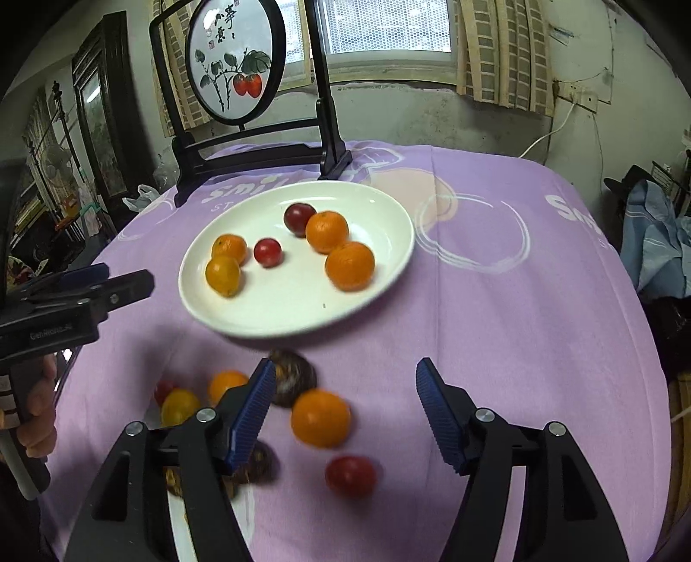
required jaw opening for the red tomato	3.0 centimeters
depth at the red tomato	26.1 centimeters
depth of the white plate	29.4 centimeters
the dark plum/the yellow fruit closer to camera	the yellow fruit
